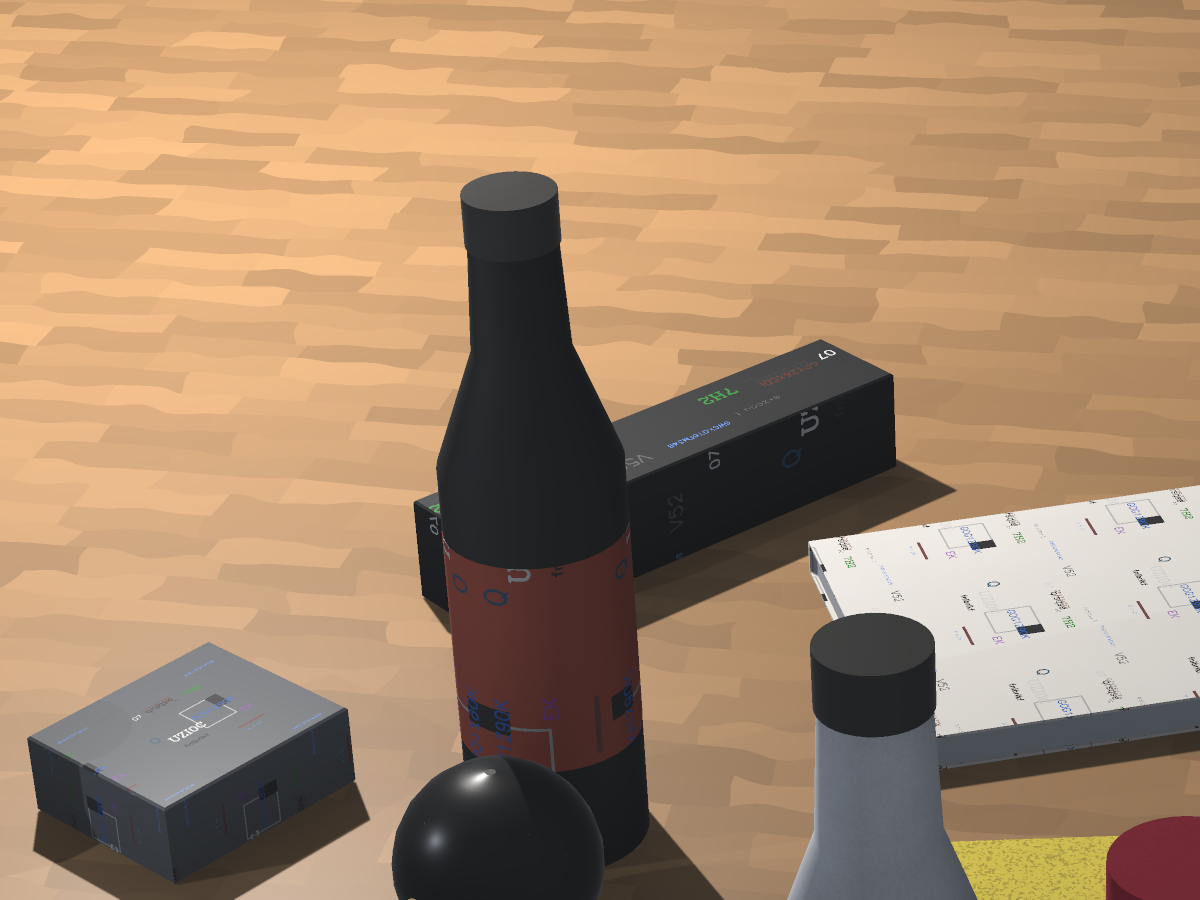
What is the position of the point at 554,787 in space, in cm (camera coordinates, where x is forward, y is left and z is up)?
(119.7, 1.4, -10.5)

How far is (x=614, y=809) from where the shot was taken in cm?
125.9

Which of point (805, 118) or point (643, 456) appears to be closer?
point (643, 456)

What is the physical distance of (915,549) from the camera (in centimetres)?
141.3

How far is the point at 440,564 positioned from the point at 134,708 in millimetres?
146

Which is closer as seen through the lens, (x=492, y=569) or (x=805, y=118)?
(x=492, y=569)

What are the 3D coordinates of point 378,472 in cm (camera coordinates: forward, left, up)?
(152.2, 8.7, -0.9)

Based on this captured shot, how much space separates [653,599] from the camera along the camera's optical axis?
55.87 inches

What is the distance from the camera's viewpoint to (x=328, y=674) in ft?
4.547

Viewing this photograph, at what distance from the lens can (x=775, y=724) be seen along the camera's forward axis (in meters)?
1.337

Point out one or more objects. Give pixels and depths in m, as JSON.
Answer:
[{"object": "bottle", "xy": [539, 524], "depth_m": 1.202}]

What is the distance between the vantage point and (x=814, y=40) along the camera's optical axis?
74.78 inches

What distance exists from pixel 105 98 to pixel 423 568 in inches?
21.42

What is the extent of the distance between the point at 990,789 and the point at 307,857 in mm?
229

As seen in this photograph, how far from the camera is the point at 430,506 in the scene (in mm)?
1407

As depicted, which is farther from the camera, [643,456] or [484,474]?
[643,456]

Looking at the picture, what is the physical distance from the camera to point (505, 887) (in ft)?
3.864

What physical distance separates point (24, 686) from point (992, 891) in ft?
1.290
